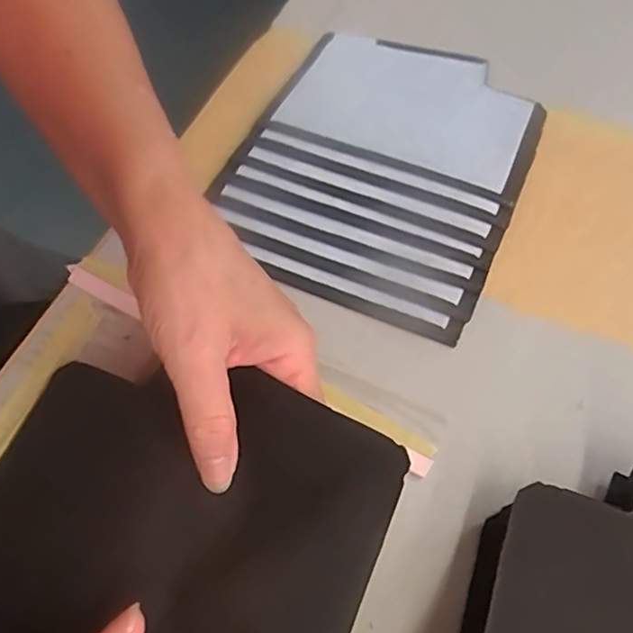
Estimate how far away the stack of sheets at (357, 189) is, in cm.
38.2
